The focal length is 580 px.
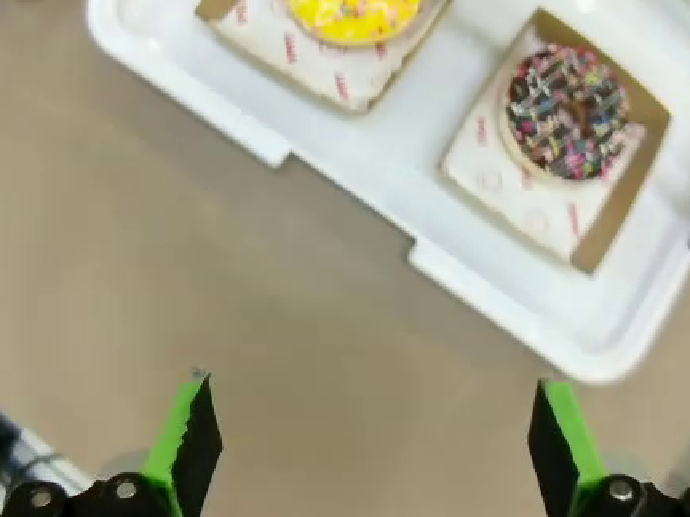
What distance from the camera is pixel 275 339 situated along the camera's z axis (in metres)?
0.374

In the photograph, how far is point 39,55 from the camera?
0.356 meters

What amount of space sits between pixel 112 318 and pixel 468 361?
241mm

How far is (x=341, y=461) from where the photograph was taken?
37.9 cm

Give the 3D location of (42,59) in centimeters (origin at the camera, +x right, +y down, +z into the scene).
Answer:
(-21.6, -13.9, 35.6)

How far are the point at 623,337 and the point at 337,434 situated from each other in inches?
8.25

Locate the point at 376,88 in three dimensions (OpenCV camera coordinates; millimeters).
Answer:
(21, -113, 373)

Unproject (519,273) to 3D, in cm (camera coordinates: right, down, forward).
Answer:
(11.8, 1.1, 38.0)

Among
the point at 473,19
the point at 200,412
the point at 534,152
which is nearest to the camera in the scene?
the point at 200,412

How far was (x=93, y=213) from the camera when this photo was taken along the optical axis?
36.2 centimetres

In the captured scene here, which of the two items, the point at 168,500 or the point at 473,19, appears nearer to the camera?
the point at 168,500

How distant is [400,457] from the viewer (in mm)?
383

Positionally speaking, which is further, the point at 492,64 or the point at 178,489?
the point at 492,64

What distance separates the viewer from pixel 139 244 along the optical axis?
36.5 centimetres

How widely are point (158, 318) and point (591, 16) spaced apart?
38.6cm

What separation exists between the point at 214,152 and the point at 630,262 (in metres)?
0.299

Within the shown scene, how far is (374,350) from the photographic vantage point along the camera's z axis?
381 millimetres

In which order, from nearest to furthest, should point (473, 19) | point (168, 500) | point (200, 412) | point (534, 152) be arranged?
point (168, 500) → point (200, 412) → point (534, 152) → point (473, 19)

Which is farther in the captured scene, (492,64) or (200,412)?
(492,64)

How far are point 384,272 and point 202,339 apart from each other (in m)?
0.127

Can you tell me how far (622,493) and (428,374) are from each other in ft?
0.984

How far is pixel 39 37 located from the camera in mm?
356

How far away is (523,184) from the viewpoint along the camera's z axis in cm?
38.2
